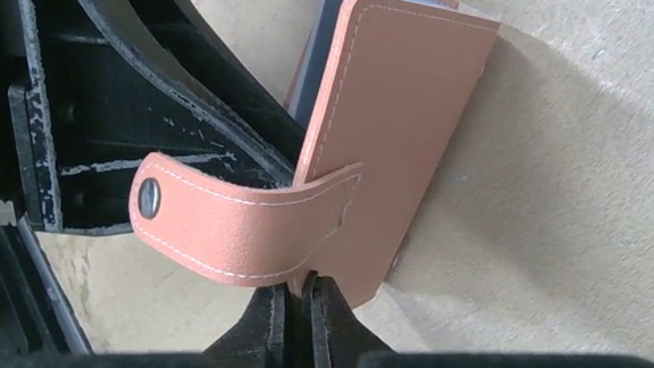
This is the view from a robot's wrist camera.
### What distance lies between the strap near x=248, y=229 and the tips of the gripper?
My estimate: 3.9 cm.

